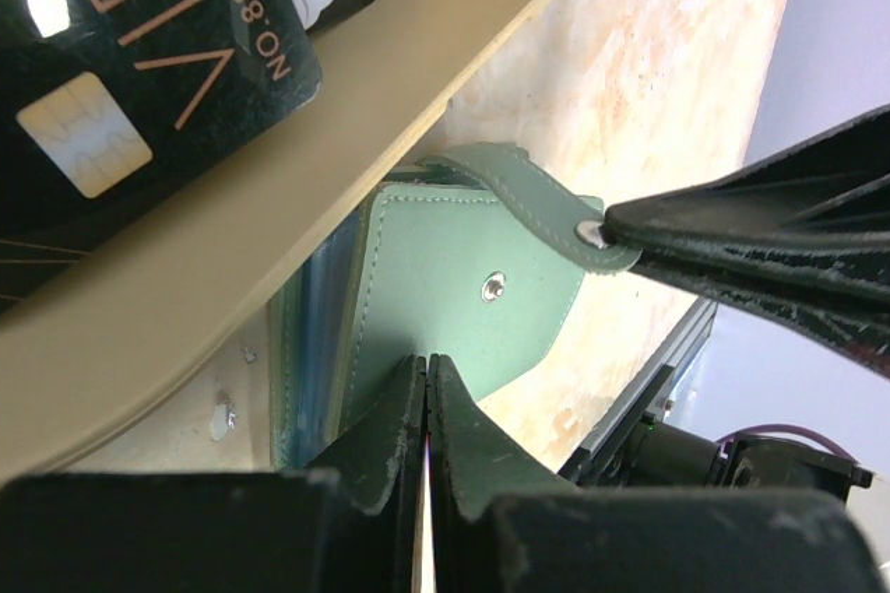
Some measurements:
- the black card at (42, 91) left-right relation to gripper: Left.
